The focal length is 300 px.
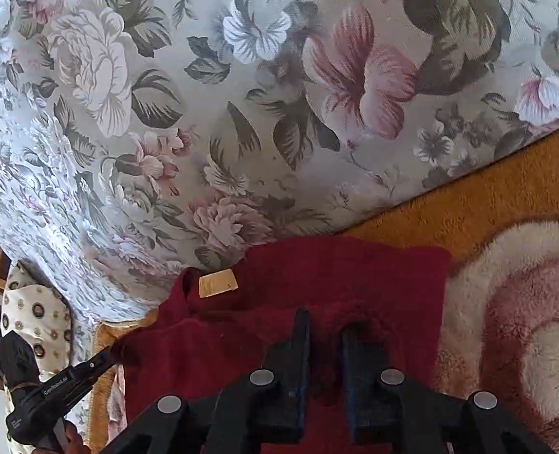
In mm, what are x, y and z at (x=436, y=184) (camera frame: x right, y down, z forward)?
(94, -27, 164)

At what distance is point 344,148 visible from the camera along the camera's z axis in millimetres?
164

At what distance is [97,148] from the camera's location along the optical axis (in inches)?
9.41

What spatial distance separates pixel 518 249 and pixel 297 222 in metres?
0.152

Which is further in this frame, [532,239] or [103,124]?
[103,124]

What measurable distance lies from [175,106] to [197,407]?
178 mm

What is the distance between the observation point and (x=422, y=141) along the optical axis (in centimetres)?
14.7

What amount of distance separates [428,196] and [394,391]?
0.139 meters

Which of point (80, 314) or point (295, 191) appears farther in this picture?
point (80, 314)

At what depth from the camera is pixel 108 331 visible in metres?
0.606

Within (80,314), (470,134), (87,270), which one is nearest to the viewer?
(470,134)

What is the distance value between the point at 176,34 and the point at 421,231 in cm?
19.6

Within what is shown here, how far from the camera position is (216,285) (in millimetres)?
263

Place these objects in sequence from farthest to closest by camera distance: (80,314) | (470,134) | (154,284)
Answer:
(80,314), (154,284), (470,134)

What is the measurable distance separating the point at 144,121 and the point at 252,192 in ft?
0.329

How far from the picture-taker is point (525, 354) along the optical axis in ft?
0.284

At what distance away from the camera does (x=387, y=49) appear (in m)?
0.118

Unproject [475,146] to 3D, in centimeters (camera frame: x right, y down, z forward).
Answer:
(10.6, -4.7, 13.6)

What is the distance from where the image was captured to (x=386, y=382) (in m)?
0.069

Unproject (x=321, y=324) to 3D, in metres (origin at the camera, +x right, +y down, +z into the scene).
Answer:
(0.015, 0.036, 0.105)

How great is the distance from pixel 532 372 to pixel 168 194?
26.3cm

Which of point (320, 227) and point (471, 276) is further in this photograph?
point (320, 227)

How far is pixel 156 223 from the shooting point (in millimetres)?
267
